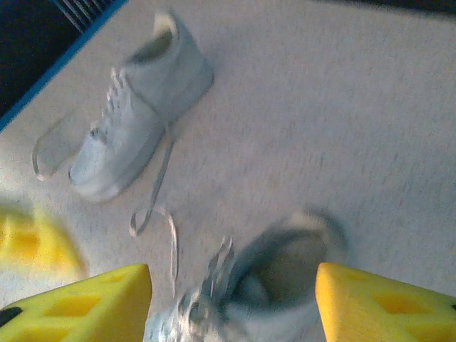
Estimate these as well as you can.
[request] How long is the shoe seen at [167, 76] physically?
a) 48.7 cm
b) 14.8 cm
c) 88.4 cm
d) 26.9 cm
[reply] d)
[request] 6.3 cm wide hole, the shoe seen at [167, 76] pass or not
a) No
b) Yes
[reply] a)
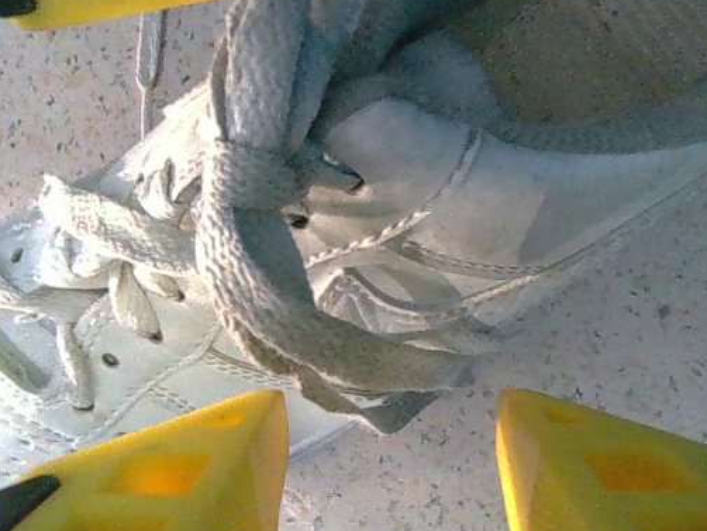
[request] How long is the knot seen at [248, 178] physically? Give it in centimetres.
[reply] 1.2 cm
